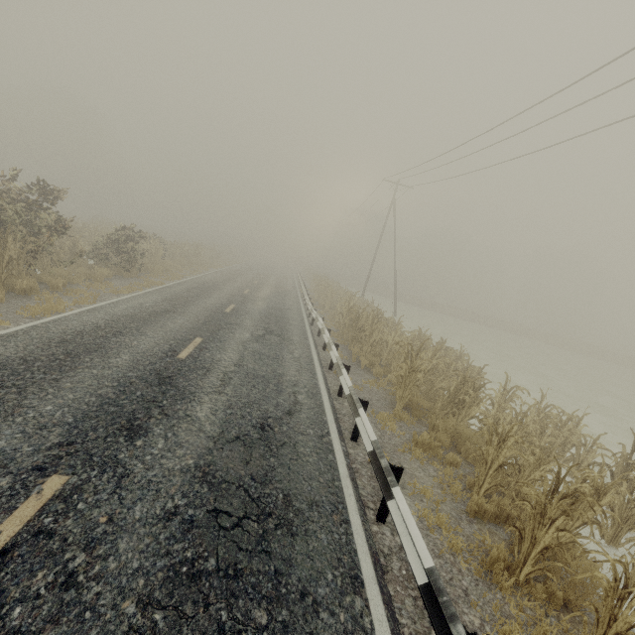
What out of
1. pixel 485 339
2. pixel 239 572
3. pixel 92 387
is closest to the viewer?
pixel 239 572

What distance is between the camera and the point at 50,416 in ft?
14.9

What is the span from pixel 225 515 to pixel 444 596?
2405mm

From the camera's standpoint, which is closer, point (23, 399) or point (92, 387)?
point (23, 399)

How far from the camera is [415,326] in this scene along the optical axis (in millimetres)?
31734

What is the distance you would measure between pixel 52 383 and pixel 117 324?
3727 mm

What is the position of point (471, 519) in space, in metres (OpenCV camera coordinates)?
(2.52, 3.30, 5.20)

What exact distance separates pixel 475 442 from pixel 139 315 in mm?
10109

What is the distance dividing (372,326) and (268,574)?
33.3 feet

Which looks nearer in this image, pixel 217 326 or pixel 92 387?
pixel 92 387

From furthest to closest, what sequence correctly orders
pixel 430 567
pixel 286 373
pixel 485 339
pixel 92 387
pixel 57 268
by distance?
pixel 485 339, pixel 57 268, pixel 286 373, pixel 92 387, pixel 430 567

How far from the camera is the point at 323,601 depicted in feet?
10.3

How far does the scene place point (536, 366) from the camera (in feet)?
89.4

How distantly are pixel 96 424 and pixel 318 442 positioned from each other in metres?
3.56

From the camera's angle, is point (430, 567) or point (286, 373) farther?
point (286, 373)

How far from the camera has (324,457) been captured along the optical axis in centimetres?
546

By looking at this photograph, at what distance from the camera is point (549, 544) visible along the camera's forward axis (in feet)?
13.2

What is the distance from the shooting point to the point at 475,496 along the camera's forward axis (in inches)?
210

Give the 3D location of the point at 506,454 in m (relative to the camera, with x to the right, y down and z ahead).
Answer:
(3.25, 2.36, 5.46)
